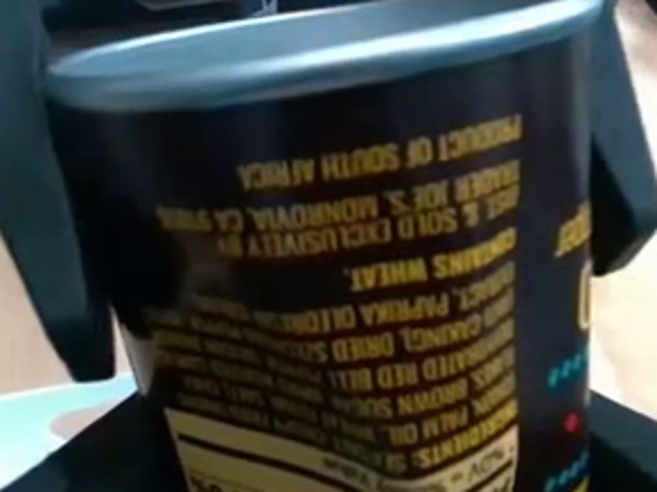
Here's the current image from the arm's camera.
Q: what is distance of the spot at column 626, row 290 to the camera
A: Its depth is about 357 millimeters.
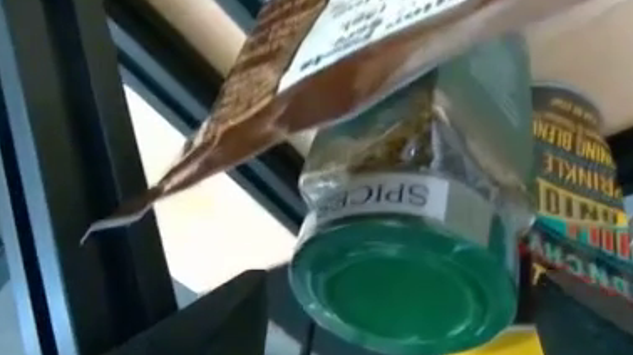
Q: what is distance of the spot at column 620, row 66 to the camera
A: Its depth is about 175 millimeters.
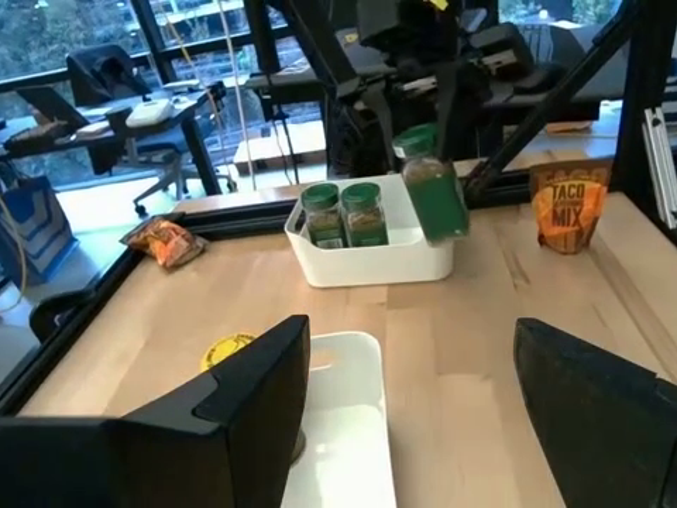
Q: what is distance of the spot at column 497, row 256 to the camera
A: Its depth is about 546 millimeters.
